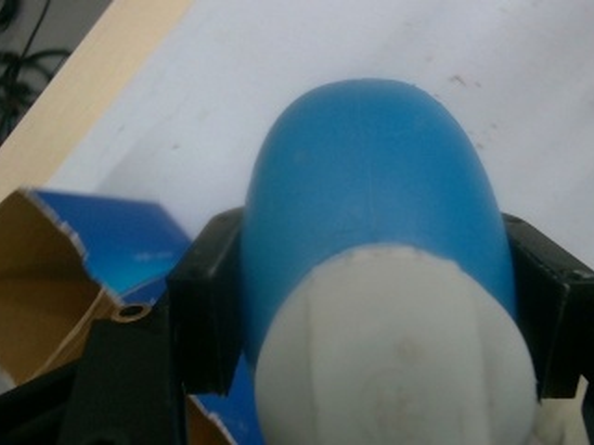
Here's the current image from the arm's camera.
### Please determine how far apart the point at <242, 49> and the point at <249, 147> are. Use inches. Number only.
4.0

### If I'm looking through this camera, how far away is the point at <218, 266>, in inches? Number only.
3.1

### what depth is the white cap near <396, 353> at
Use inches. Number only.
2.1

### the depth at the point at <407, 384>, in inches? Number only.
2.1

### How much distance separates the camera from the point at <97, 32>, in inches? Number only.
18.9

